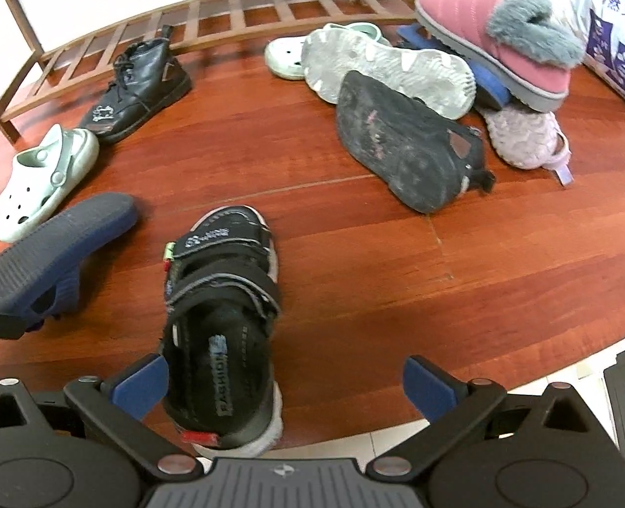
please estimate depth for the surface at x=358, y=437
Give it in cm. 23.0 cm.
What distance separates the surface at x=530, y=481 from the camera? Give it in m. 0.044 m.
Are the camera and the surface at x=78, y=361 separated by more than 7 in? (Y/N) Y.
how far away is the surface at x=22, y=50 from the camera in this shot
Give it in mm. 479 mm.
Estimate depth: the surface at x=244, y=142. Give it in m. 0.380 m.
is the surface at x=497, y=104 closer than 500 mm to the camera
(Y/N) Y.
